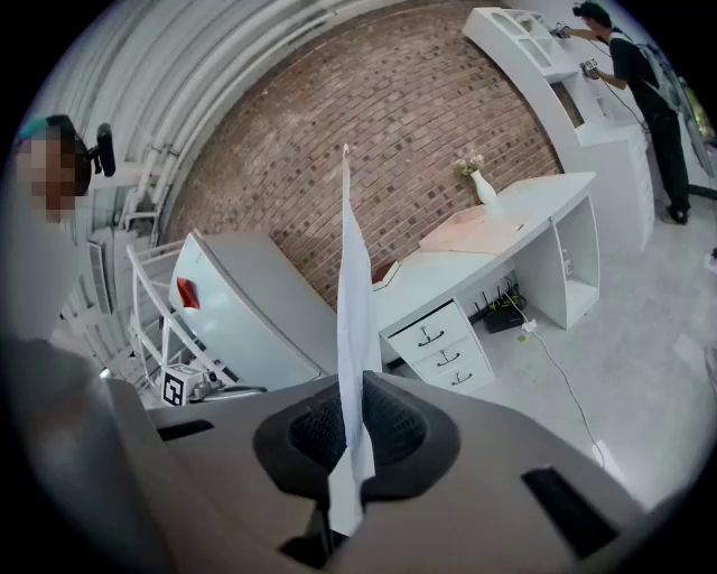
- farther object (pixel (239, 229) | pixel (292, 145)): Pixel (239, 229)
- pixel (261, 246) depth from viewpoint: 96.1 centimetres
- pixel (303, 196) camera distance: 102.8 centimetres
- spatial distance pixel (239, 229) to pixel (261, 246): 44.6 centimetres
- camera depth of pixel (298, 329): 83.4 centimetres
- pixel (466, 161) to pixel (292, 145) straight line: 112.8 centimetres
